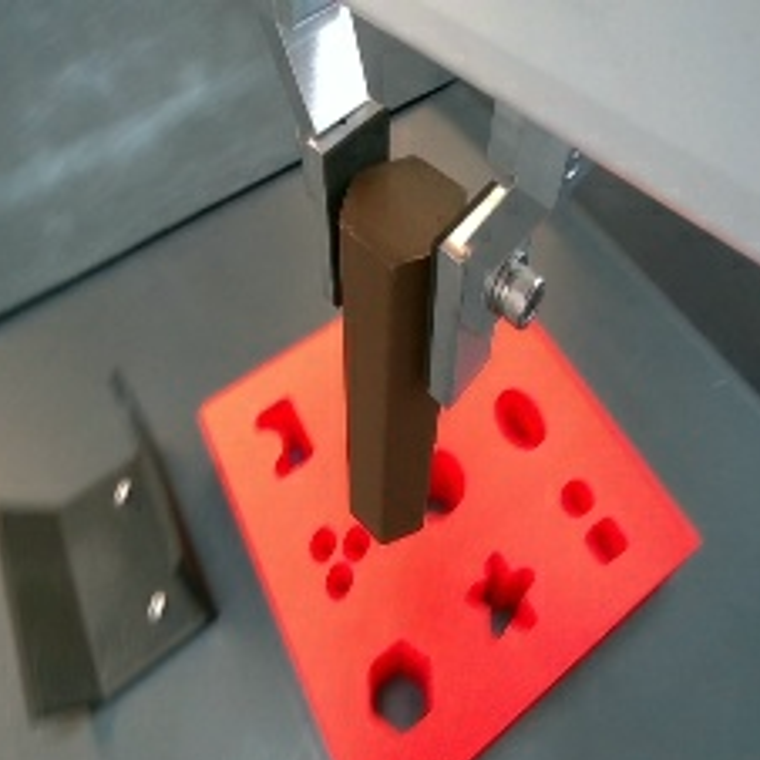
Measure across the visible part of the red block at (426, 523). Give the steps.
Real span ≈ 22.9 cm
Edges: (283, 631), (595, 397)
Span in pixels = √((595 - 283)² + (631 - 397)²) = 390 px
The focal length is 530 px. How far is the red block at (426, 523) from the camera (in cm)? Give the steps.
Depth = focal length × real span / span in pixels = 530 × 22.9 / 390 = 31.1 cm
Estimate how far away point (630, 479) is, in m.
0.324
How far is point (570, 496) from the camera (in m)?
0.331
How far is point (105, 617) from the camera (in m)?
0.339
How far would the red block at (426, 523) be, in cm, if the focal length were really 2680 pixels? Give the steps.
Depth = focal length × real span / span in pixels = 2680 × 22.9 / 390 = 157.4 cm
